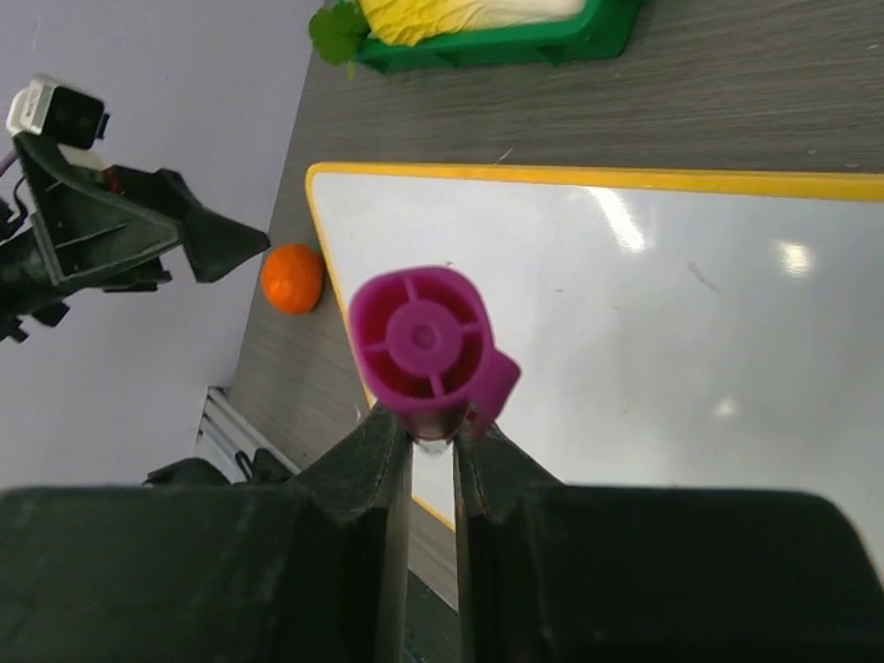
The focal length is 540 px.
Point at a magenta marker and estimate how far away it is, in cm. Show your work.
Pixel: (431, 362)
Edges: (368, 388), (489, 324)
Size in the image = sqrt((489 - 368)^2 + (388 - 324)^2) = 137 px
Physical size: about 1.8 cm
Distance = focal length * physical size / size in the image = 540 * 1.8 / 137 = 7.1 cm
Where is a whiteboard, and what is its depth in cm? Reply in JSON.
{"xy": [695, 334], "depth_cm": 18.8}
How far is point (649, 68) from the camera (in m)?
0.377
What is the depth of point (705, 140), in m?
0.342
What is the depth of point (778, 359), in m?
0.173
